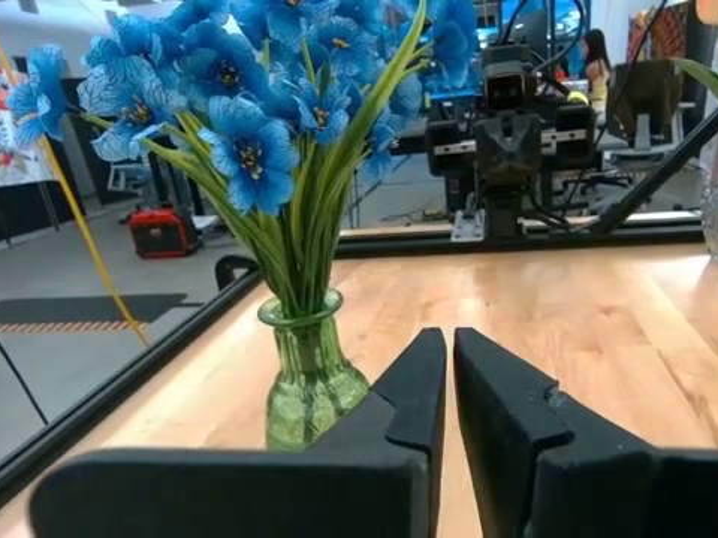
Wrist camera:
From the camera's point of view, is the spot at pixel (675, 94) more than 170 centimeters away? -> yes
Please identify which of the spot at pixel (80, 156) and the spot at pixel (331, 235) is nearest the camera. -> the spot at pixel (331, 235)
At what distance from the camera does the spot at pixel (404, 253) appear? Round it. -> 82 centimeters
